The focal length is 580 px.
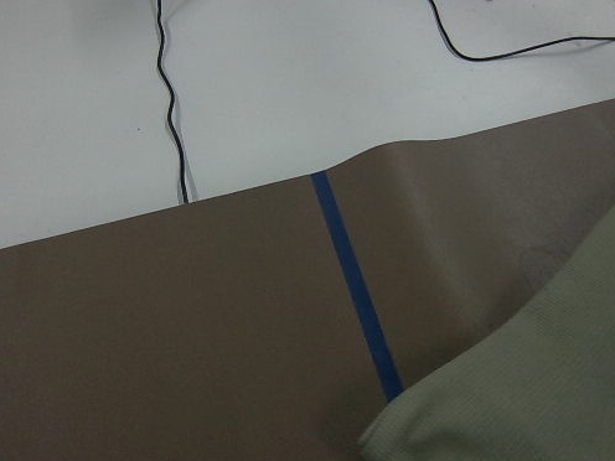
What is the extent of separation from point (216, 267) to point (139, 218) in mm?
64

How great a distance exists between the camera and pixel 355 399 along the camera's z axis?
30.0cm

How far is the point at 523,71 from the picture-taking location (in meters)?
0.574

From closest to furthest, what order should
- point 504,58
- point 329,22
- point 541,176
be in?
point 541,176 < point 504,58 < point 329,22

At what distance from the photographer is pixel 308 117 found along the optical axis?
1.829 feet

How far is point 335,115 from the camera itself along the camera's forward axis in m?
0.556

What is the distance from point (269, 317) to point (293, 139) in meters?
0.252

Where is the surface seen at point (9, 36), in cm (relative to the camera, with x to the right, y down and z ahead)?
(-33.2, -21.7, 65.2)

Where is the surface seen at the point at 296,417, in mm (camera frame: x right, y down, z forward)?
(-5, 95, 298)

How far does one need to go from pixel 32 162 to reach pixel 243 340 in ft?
1.101

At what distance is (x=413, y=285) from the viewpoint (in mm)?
333

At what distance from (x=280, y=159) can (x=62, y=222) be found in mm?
195

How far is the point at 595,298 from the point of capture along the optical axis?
32.0 cm

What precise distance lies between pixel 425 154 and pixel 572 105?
249 mm

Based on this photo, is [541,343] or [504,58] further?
[504,58]

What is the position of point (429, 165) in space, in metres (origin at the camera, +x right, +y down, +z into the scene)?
(0.081, -0.043, 0.379)

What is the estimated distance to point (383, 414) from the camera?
29.5 centimetres

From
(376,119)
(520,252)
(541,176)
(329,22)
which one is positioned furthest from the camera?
(329,22)

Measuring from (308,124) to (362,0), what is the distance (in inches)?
7.96

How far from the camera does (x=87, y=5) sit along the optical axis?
2.221 feet

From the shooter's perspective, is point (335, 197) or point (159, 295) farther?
point (335, 197)

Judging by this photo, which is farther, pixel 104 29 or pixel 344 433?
pixel 104 29

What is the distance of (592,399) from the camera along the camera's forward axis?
0.952 ft
